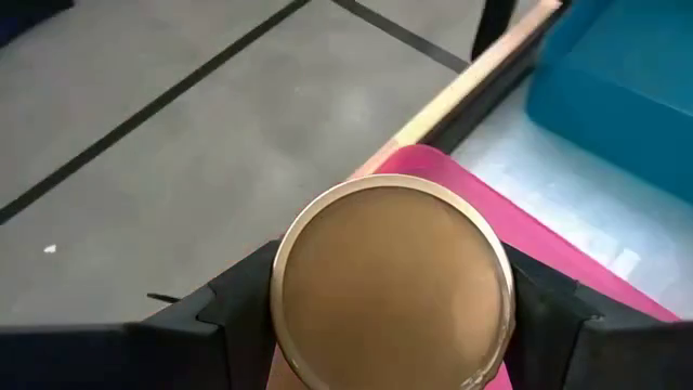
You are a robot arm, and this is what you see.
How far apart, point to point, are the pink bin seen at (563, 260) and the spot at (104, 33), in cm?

~227.4 cm

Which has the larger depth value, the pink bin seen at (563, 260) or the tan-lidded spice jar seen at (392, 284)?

The pink bin

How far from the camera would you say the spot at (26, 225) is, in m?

~1.316 m

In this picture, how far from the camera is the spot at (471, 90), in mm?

~271 mm

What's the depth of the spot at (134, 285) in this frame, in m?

~1.171 m

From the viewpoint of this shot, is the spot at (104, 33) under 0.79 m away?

No

